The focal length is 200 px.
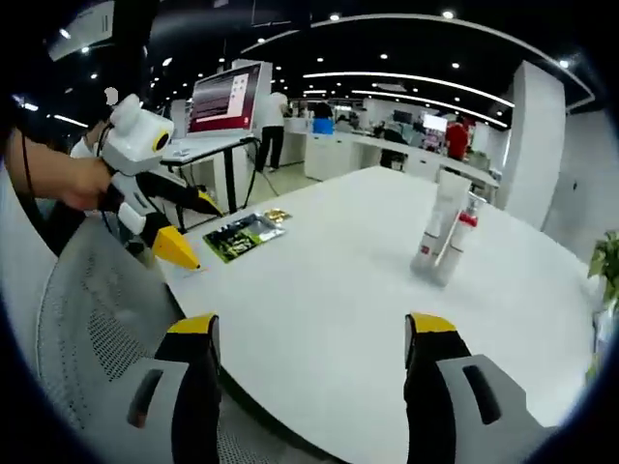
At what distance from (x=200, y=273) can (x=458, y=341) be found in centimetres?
35.8

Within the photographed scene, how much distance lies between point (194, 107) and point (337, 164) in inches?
98.60

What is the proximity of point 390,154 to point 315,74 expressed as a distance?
10.532ft

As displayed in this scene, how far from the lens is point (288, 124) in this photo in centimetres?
326.2

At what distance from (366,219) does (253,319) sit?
37.8 centimetres

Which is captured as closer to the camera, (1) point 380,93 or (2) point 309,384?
(2) point 309,384

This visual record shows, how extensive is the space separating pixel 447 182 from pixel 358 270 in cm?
22.1

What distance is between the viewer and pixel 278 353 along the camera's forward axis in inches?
8.23

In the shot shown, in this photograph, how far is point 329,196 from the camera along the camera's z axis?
0.646 metres

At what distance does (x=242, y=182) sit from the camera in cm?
210.3

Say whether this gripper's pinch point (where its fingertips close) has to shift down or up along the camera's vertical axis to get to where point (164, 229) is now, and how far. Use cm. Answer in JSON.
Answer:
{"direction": "up", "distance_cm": 5.4}

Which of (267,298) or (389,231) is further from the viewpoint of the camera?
(389,231)

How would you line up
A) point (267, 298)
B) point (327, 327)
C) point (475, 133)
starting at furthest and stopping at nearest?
point (475, 133), point (267, 298), point (327, 327)

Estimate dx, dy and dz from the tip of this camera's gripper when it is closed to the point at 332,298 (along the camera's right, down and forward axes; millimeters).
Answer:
(20, 48, 164)

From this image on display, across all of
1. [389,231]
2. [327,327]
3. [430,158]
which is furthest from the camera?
[430,158]

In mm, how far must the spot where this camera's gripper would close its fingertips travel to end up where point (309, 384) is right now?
125

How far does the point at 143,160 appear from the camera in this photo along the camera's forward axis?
0.494 ft

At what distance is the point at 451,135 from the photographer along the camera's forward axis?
3.233 m

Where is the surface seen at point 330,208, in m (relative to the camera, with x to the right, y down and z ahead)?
(0.052, -0.057, 0.566)

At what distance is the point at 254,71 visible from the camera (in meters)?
0.459

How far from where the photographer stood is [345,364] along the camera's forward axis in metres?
0.199

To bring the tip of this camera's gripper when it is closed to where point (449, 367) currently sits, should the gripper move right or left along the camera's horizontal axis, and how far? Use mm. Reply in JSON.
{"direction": "right", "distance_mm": 40}

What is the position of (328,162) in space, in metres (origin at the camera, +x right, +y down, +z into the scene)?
(0.254, -0.988, 2.962)

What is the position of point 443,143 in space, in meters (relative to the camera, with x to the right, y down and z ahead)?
(3.296, -2.128, 4.019)

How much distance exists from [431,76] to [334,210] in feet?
17.269

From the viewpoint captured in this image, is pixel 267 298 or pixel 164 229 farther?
pixel 267 298

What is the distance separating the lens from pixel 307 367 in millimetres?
195
